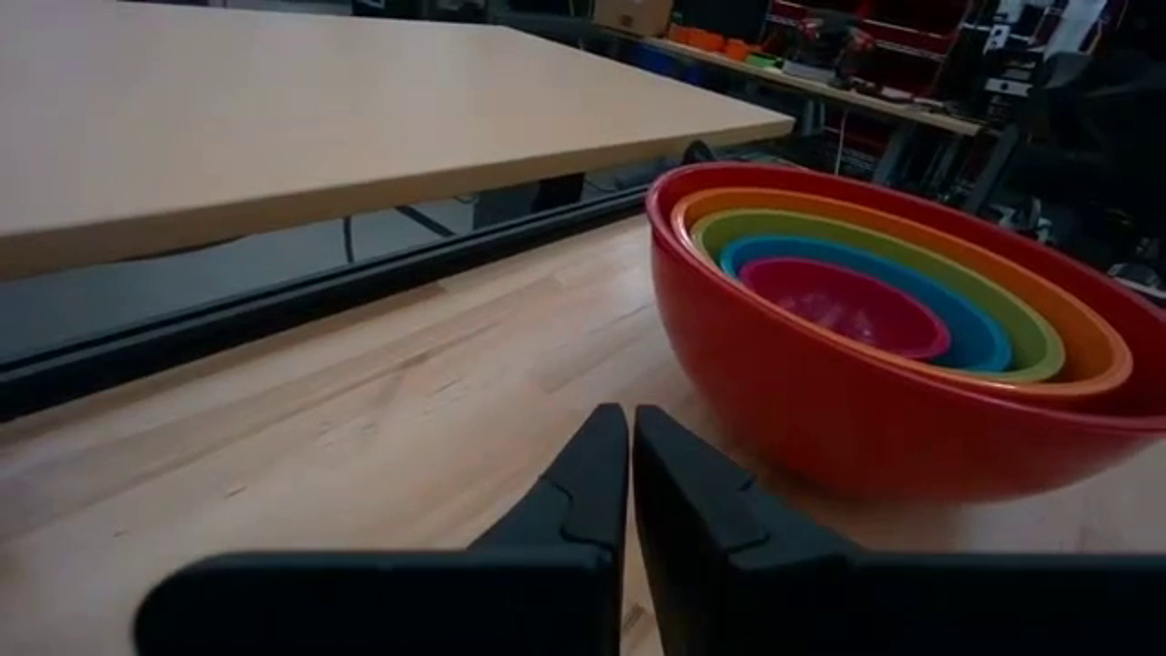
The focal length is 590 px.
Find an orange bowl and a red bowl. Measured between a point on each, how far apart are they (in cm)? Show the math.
Orange bowl: at (1099, 365), depth ≈ 26.4 cm
Red bowl: at (831, 294), depth ≈ 37.2 cm
Offset in the image plane ≈ 8.7 cm
Depth offset = 37.2 - 26.4 = 10.8 cm
Total distance = √(offset in the image plane² + depth offset²) = √(8.7² + 10.8²) = 13.9 cm
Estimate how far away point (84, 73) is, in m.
0.523
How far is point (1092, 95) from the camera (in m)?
0.419
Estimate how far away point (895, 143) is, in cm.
315.2
